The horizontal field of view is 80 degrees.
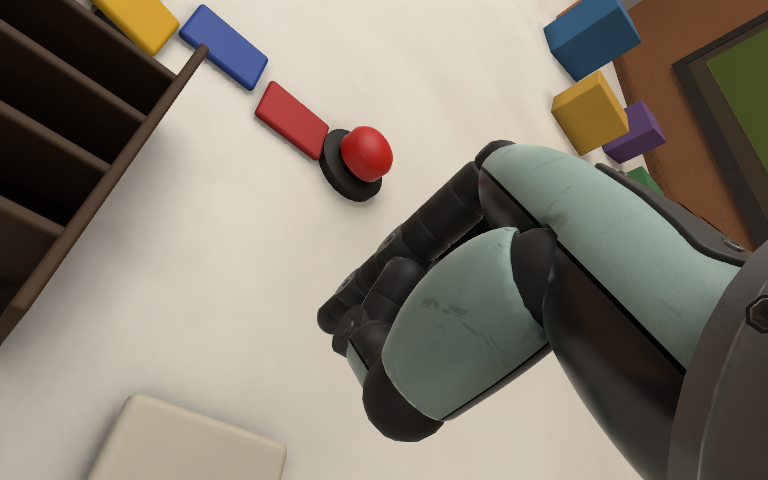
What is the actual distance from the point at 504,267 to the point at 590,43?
4.840 feet

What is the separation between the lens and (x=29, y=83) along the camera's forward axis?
214 mm

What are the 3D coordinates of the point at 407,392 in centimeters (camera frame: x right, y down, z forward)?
(0.4, 2.9, 8.6)

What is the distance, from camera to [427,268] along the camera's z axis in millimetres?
143

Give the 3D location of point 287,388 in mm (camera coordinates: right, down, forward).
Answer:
(-67, 103, 317)

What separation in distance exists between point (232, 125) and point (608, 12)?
1.242m

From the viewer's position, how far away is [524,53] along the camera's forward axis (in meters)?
1.120

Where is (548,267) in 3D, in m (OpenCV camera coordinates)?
(0.027, 0.004, 0.074)

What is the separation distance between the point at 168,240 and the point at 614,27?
1.380 meters

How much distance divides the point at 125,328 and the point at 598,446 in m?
0.611

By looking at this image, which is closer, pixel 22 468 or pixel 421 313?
pixel 421 313

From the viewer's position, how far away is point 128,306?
264 mm

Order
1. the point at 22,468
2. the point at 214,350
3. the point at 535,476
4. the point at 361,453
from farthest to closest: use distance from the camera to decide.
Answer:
the point at 535,476
the point at 361,453
the point at 214,350
the point at 22,468

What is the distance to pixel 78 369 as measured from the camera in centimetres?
23.5

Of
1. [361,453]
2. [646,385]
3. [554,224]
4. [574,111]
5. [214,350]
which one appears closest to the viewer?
[646,385]

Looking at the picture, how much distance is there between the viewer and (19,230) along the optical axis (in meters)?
0.179

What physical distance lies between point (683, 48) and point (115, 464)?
2.557m

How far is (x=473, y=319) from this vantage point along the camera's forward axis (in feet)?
0.254

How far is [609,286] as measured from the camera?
6.2 cm

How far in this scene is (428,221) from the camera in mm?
127

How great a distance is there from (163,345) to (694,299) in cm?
27.8

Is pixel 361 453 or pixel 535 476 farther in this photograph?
pixel 535 476

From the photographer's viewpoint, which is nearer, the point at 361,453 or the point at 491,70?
the point at 361,453
